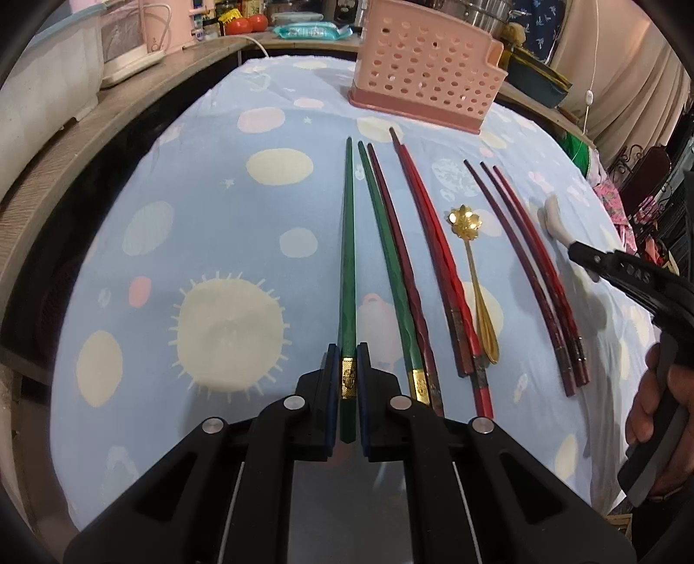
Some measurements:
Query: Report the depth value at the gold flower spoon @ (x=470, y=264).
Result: approx. 6.8in
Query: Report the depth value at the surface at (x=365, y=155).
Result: approx. 8.3in
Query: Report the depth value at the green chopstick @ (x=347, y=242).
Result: approx. 6.5in
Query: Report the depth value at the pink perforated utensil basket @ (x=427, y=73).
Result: approx. 8.8in
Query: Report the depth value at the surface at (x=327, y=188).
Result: approx. 7.3in
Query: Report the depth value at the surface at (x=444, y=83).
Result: approx. 9.2in
